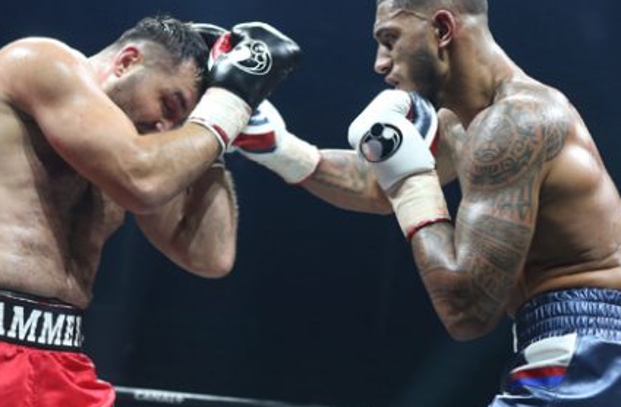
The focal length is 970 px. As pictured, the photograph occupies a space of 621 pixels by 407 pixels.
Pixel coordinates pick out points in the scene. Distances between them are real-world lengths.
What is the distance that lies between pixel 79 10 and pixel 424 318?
1.78m

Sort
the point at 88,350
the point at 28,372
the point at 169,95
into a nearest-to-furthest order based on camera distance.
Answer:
the point at 28,372
the point at 169,95
the point at 88,350

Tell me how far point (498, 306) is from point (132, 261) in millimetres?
2218

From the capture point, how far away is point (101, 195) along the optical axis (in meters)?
1.89

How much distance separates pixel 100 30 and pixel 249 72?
1.90m

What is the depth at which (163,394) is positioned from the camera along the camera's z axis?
9.50 feet

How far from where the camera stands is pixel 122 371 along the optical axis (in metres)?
3.56

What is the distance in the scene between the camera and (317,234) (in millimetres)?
3848

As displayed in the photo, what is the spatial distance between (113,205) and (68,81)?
31cm

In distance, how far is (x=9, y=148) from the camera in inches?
67.1

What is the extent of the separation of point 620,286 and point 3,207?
1.09 m

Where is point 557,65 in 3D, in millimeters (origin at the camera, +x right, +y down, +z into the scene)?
(1018, -571, 4033)

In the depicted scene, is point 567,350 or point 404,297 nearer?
point 567,350

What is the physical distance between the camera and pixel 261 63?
200 centimetres

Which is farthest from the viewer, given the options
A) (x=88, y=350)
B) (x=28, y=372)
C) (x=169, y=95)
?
(x=88, y=350)

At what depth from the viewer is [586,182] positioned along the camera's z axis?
177 centimetres

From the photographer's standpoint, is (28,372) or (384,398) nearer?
(28,372)

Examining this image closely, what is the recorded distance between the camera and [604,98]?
13.3 ft

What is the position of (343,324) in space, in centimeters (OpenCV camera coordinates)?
(13, 47, 379)

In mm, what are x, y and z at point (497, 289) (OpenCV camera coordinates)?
(323, 148, 1679)

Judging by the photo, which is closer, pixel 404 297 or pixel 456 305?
pixel 456 305

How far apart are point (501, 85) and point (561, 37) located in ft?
7.31

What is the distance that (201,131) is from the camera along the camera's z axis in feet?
5.99
